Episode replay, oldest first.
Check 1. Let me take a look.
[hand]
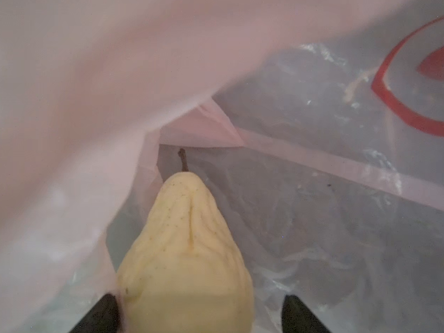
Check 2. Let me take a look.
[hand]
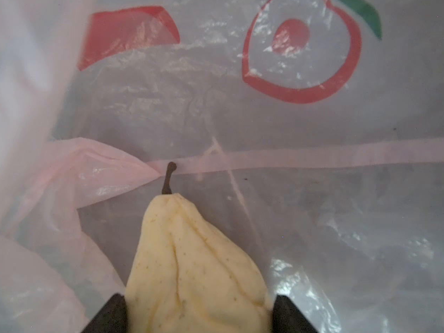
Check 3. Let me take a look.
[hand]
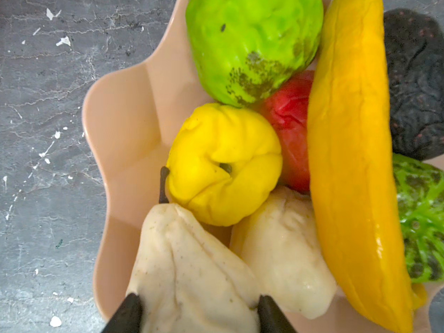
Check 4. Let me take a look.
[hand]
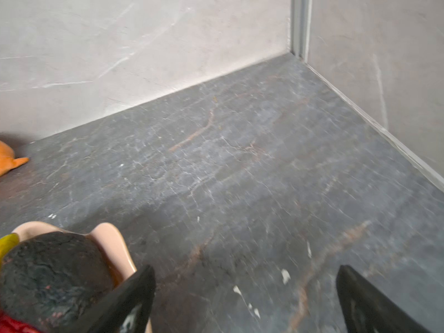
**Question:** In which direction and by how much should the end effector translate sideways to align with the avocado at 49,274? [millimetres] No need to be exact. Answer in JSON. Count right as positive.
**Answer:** {"right_mm": -140}

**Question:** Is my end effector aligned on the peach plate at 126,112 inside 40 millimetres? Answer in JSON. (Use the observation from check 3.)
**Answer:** {"answer": false}

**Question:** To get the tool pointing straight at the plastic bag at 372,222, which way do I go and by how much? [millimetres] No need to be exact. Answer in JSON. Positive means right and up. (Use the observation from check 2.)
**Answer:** {"right_mm": 83, "up_mm": 14}

